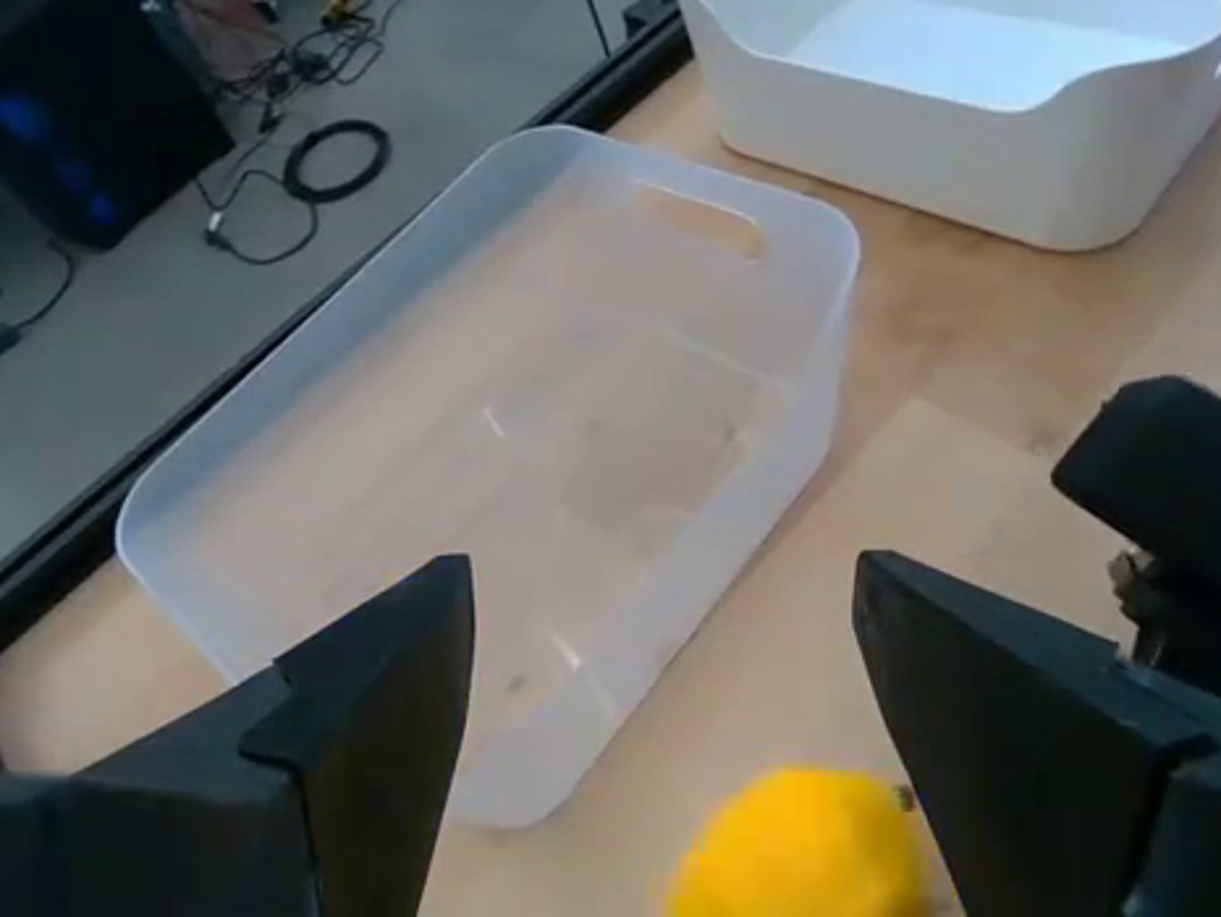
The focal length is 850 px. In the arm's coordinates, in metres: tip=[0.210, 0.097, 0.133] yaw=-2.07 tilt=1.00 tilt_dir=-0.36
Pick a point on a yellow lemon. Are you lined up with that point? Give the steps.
Yellow lemon: at (803, 852)
Where the gripper would land if lowered vertically: (728, 806)
Offset right in the picture ≈ 0.015 m
Offset up in the picture ≈ -0.011 m
Picture right, in the arm's axes = (cos(yaw), sin(yaw)) = (cos(-2.07), sin(-2.07)) = (-0.479, -0.878)
Picture up, in the arm's axes = (-sin(yaw), cos(yaw)) = (0.878, -0.479)
Move = offset right × picture right + offset up × picture up = 0.015 × (-0.479, -0.878) + (-0.011) × (0.878, -0.479) = (-0.017, -0.008) m
New position = tip + move = (0.210, 0.097) + (-0.017, -0.008) = (0.193, 0.089) m
Distance to move = √((-0.017)² + (-0.008)²) = 0.019 m
Lined up (within 0.02 m)? 0.019 < 0.02, so yes
